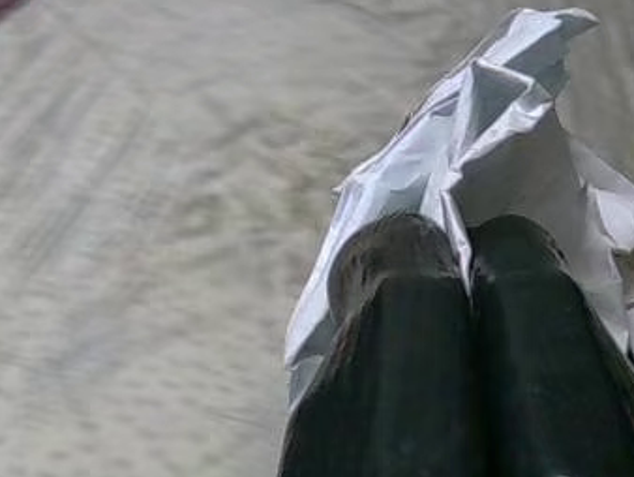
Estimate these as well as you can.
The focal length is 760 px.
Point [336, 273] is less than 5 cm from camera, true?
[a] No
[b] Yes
a
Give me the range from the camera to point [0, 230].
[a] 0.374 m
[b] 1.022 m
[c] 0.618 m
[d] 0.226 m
c
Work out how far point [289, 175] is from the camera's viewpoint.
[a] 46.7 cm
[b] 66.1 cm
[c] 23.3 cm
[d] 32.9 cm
b
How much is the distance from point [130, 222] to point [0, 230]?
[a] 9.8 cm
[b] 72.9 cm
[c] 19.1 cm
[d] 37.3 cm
a
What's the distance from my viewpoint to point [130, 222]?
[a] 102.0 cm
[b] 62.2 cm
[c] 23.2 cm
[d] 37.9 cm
b
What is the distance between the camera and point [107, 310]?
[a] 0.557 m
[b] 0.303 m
a
